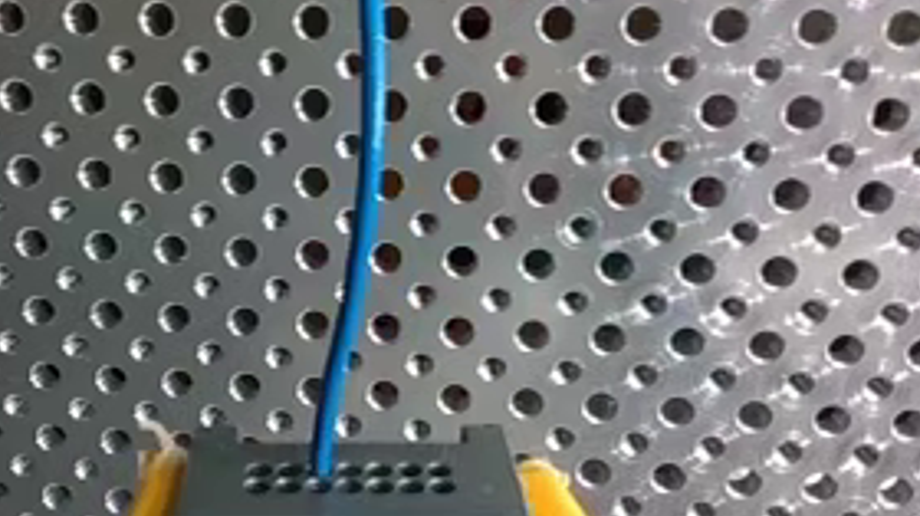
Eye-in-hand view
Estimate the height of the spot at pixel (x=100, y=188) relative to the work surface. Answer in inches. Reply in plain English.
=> Measured up from the work surface, the spot at pixel (x=100, y=188) is at 0.0 inches.
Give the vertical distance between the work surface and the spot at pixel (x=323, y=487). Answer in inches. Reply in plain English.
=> Measured up from the work surface, the spot at pixel (x=323, y=487) is at 6.3 inches.
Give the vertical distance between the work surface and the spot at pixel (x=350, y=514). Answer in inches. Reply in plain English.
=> Relative to the work surface, the height of the spot at pixel (x=350, y=514) is 6.4 inches.
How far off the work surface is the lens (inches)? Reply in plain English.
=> The lens's height over the work surface is 10.2 inches.
